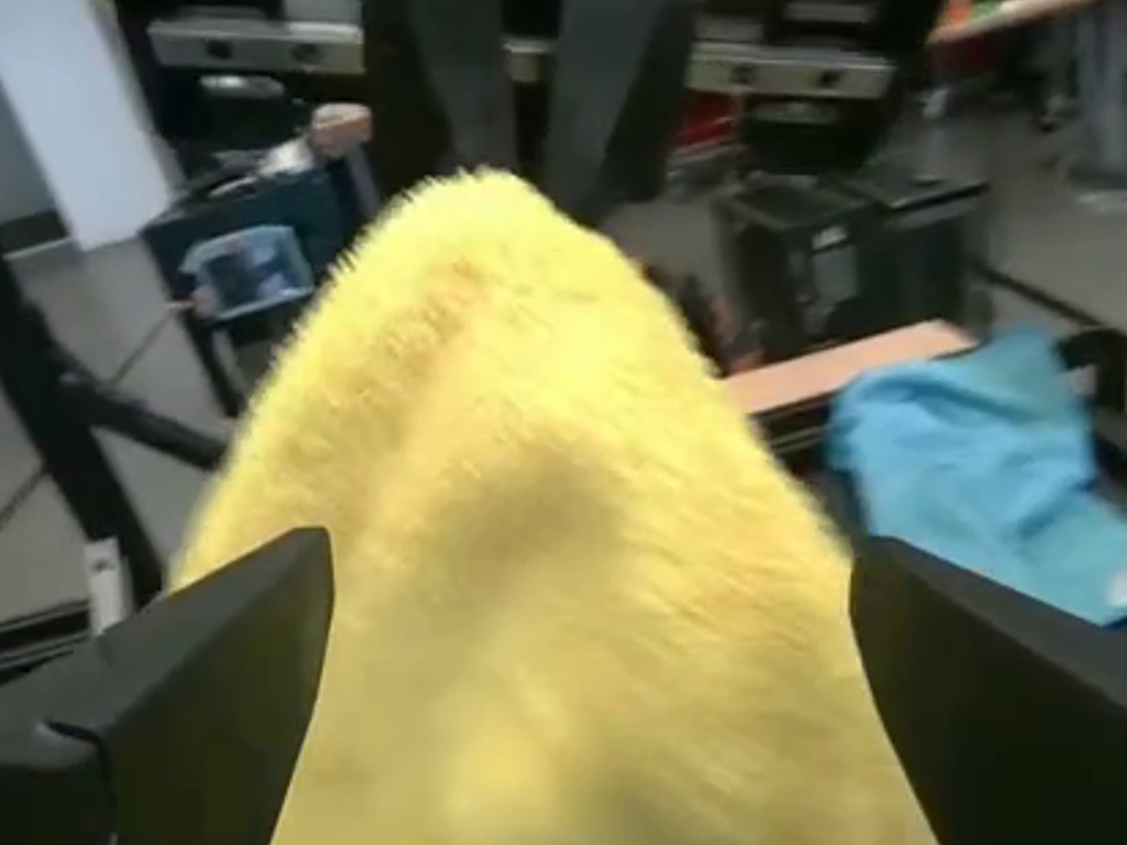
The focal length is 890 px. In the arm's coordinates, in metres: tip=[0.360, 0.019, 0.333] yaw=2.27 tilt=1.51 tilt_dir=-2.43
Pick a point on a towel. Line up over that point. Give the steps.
Towel: pixel (540, 463)
Where the gripper would land: (616, 621)
Error right in the picture ≈ -0.005 m
Error up in the picture ≈ 0.013 m
Picture right, in the arm's axes = (cos(yaw), sin(yaw)) = (cos(2.27), sin(2.27)) = (-0.644, 0.765)
Picture up, in the arm's axes = (-sin(yaw), cos(yaw)) = (-0.765, -0.644)
Move = error right * picture right + error up * picture up = -0.005 * (-0.644, 0.765) + 0.013 * (-0.765, -0.644) = (-0.007, -0.012) m
New position = tip + move = (0.360, 0.019) + (-0.007, -0.012) = (0.353, 0.007) m
Distance to move = sqrt((-0.007)^2 + (-0.012)^2) = 0.014 m
Lined up to begin with (within 0.02 m)? 0.014 < 0.02, so yes
